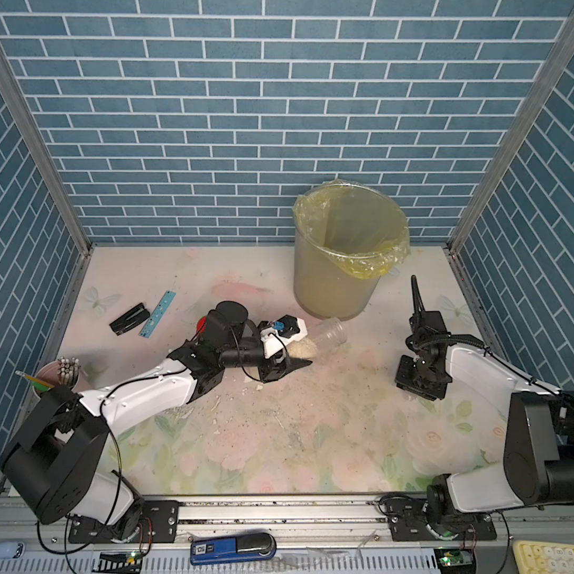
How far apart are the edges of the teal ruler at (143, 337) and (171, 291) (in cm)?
15.5
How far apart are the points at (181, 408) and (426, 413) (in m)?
0.570
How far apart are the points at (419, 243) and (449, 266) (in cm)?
12.3
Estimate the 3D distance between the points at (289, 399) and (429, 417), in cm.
32.3
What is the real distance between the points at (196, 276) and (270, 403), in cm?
44.1
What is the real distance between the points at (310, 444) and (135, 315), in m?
0.545
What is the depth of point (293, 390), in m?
0.931
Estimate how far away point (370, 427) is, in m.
0.878
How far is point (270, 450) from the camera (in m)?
0.844
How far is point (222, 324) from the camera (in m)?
0.627
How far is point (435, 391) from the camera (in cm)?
81.4
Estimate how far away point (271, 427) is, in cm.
87.6
